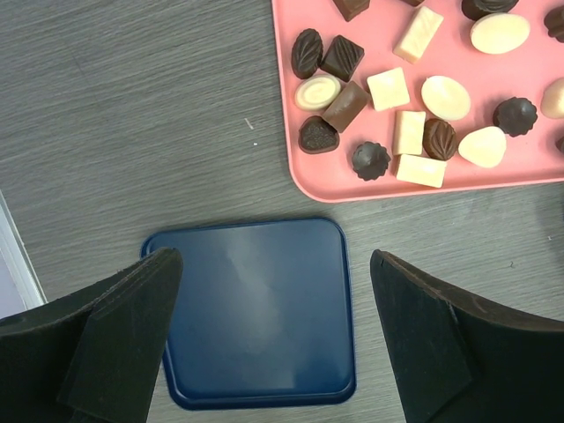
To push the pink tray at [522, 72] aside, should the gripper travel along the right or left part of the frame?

right

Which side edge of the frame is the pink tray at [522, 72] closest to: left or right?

right

